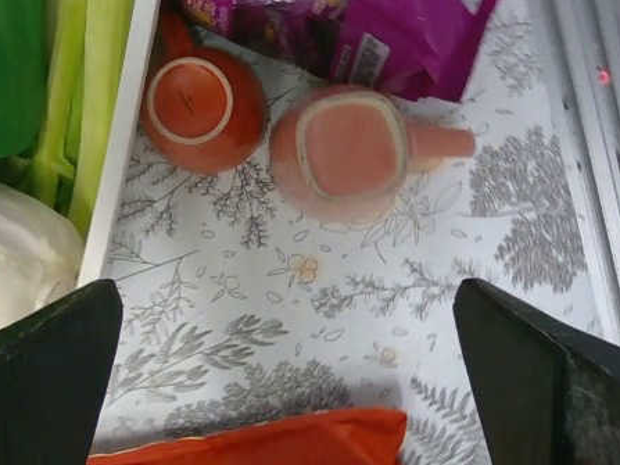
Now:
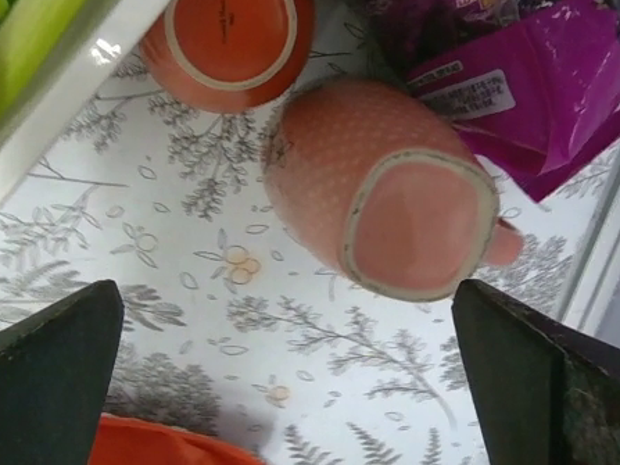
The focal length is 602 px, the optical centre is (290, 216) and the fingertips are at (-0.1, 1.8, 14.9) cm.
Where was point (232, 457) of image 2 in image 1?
[373, 420]
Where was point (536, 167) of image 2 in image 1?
[431, 79]
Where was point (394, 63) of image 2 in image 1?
[317, 72]
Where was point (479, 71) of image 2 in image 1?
[358, 42]
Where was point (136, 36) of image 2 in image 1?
[127, 136]
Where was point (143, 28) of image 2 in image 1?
[129, 129]
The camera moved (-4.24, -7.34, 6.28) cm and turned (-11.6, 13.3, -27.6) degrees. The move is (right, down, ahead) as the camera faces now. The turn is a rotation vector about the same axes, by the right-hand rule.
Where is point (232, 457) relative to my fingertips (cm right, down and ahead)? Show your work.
In image 1: (373, 420)
Lens distortion: small
Corrected for the turn = (373, 420) rotated by (11.6, -13.3, 27.6) degrees = (165, 278)
Disparity in y = 278 − 457 = -179 px
Pixels from centre = 278 − 216 = 62 px
Depth = (focal length × move down − pixels from centre × move ahead) ÷ disparity = (602 × (-7.34) − 62 × 6.28) ÷ (-179) = (-4418.68 − 389.36) ÷ (-179) = -4808.04 ÷ (-179) = 26.9 cm
Right of the camera = (x − centre x) × depth ÷ focal length = (232 − 290) × 26.9 ÷ 602 = -2.6 cm
Down from the camera = (y − centre y) × depth ÷ focal length = (457 − 216) × 26.9 ÷ 602 = 10.8 cm
Offset = (right, down, depth) − fingertips = (-2.6, 10.8, 26.9) − (-0.1, 1.8, 14.9) = (-2.5, 9.0, 12.0) cm
Is that point where the fingertips would close? no
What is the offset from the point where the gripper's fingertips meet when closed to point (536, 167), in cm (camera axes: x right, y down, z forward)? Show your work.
In image 1: (431, 79)
Lens distortion: small
Corrected for the turn = (431, 79) rotated by (11.6, -13.3, 27.6) degrees = (375, 7)
Disparity in x = 375 − 536 = -161 px
Pixels from centre = 375 − 290 = 85 px
Depth = (focal length × move right − pixels from centre × move ahead) ÷ disparity = (602 × (-4.24) − 85 × 6.28) ÷ (-161) = (-2552.48 − 533.8) ÷ (-161) = -3086.28 ÷ (-161) = 19.2 cm
Right of the camera = (x − centre x) × depth ÷ focal length = (536 − 290) × 19.2 ÷ 602 = 7.8 cm
Down from the camera = (y − centre y) × depth ÷ focal length = (167 − 216) × 19.2 ÷ 602 = -1.6 cm
Offset = (right, down, depth) − fingertips = (7.8, -1.6, 19.2) − (-0.1, 1.8, 14.9) = (7.9, -3.4, 4.3) cm
Is that point where the fingertips would close? no
